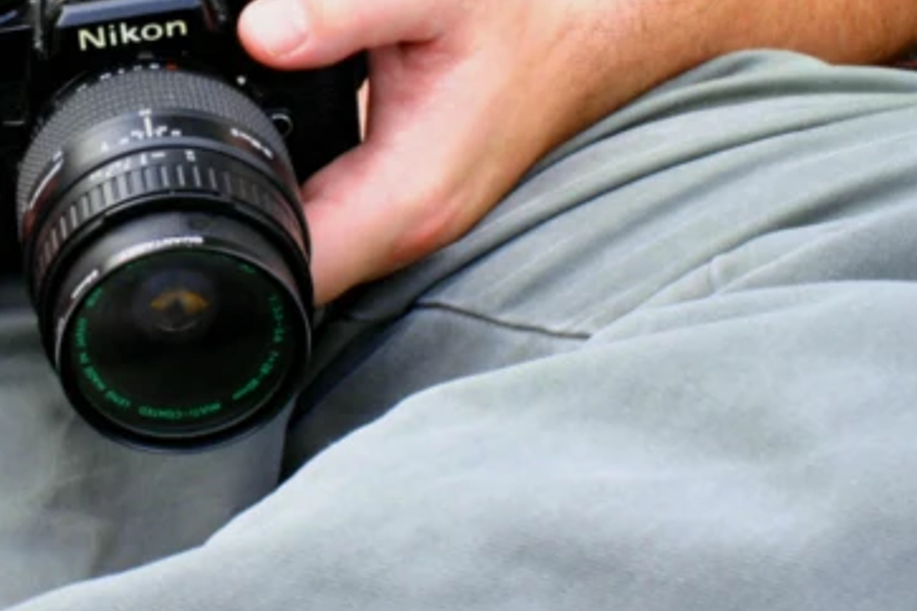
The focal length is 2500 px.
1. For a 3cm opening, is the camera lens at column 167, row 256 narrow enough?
no
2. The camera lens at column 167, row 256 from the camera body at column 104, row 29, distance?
8.3cm
